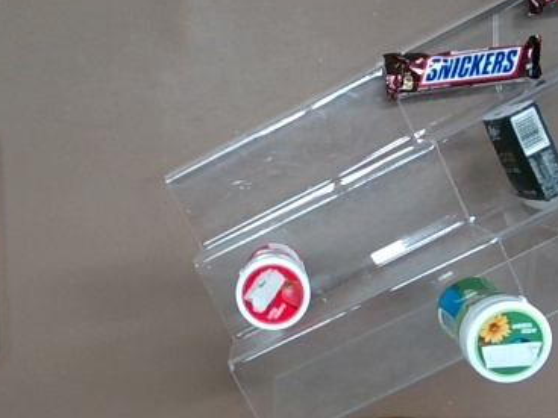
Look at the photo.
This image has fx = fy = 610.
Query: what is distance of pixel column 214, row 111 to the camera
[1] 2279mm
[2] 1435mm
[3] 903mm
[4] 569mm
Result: 4
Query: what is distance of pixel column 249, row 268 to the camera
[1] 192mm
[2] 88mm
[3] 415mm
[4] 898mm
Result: 3
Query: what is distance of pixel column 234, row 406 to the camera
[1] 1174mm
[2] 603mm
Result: 2
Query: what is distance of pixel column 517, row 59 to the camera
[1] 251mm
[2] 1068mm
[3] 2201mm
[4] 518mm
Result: 4
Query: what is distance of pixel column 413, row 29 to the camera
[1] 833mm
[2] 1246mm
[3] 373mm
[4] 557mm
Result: 4
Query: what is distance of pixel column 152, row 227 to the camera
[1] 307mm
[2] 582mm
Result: 2
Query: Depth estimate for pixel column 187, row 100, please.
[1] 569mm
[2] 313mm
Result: 1
